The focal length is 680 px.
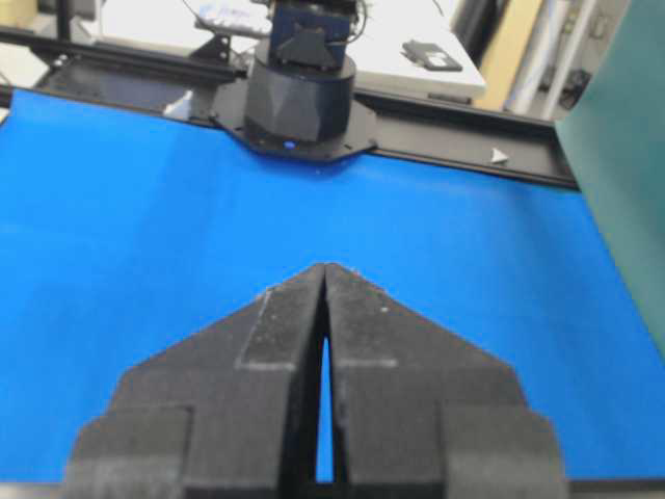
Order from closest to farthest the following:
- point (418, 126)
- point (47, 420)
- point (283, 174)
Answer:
point (47, 420)
point (283, 174)
point (418, 126)

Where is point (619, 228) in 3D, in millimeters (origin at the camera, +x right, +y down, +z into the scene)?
(309, -32, 716)

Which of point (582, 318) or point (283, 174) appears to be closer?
point (582, 318)

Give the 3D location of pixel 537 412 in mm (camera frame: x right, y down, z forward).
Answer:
(25, 18, 79)

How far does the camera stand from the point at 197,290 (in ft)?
1.837

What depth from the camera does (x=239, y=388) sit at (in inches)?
3.44

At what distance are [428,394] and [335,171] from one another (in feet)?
2.217

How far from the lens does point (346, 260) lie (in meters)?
0.629

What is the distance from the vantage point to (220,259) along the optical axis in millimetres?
597

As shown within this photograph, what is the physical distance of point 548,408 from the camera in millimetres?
80

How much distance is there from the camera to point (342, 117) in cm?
77.1

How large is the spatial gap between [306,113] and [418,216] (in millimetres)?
170

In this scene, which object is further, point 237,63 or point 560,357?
point 237,63

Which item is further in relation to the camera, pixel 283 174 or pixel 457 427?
pixel 283 174

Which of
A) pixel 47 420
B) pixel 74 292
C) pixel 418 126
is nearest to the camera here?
pixel 47 420

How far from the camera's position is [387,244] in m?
0.660

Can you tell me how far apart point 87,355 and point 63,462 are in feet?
1.421

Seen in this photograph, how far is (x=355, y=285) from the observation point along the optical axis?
0.141 metres

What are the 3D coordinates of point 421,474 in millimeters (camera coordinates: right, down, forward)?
(10, 24, 74)

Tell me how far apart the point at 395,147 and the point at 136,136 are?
0.299 meters

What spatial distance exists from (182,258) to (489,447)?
530 millimetres

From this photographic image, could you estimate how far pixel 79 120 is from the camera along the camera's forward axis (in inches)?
28.99
